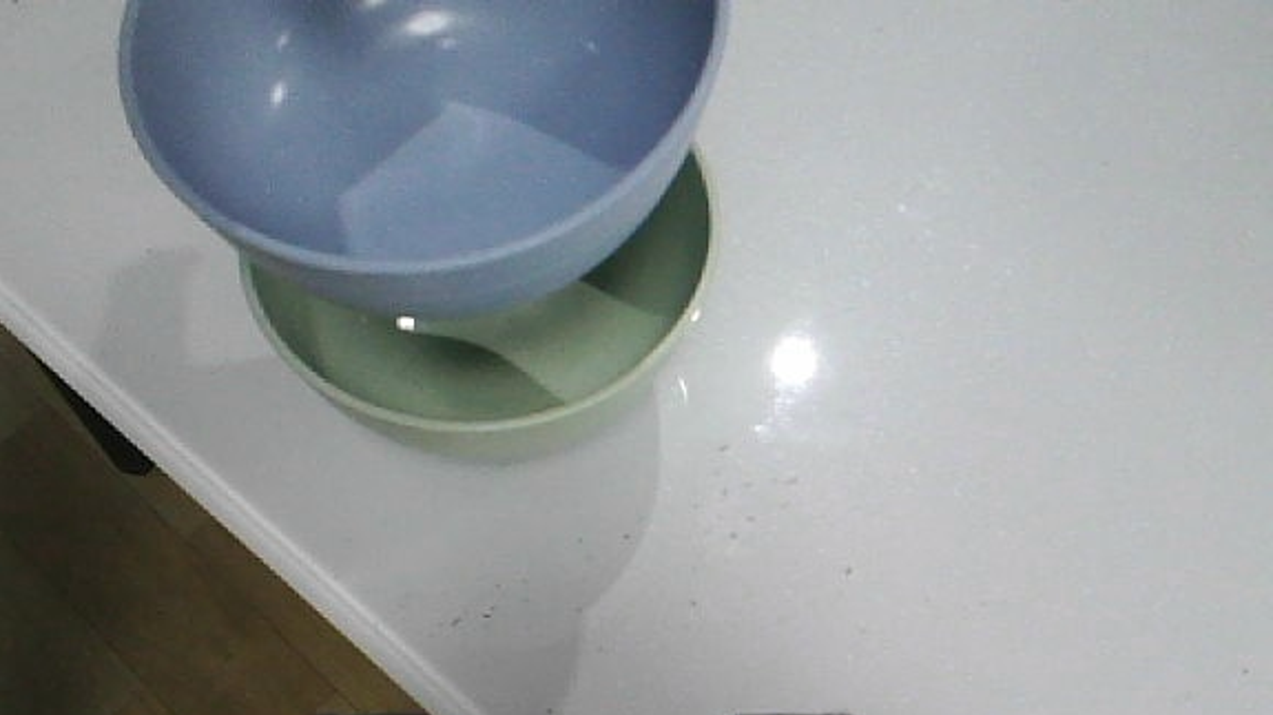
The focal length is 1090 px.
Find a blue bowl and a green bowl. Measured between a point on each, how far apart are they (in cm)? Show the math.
Blue bowl: at (410, 156), depth ~ 32.5 cm
Green bowl: at (516, 381), depth ~ 33.9 cm
Offset across the image ~ 7.2 cm
Depth offset = 33.9 - 32.5 = 1.4 cm
Distance = sqrt(offset across the image**2 + depth offset**2) = sqrt(7.2**2 + 1.4**2) = 7.3 cm
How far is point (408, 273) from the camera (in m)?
0.222
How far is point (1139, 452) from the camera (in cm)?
33.6
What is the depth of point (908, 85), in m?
0.400
